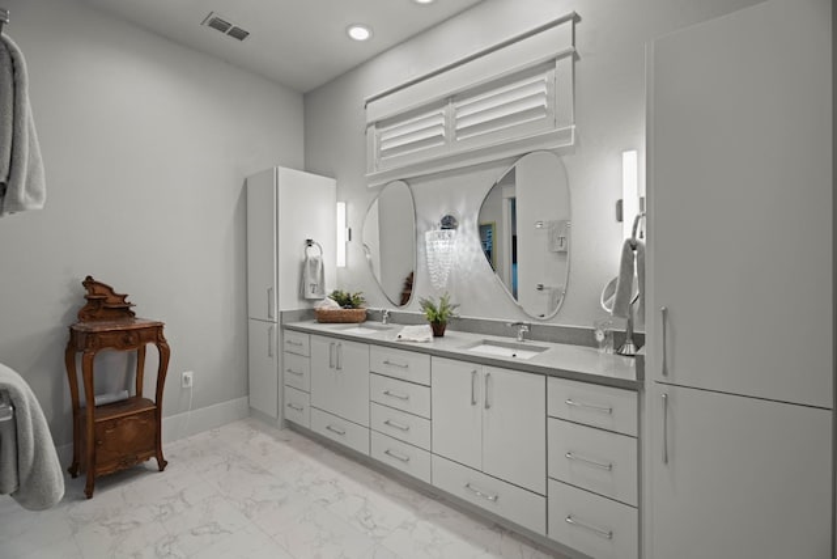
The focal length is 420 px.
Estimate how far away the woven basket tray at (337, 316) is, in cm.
318.0
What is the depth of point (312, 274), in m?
3.359
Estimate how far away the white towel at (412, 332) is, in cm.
247.2
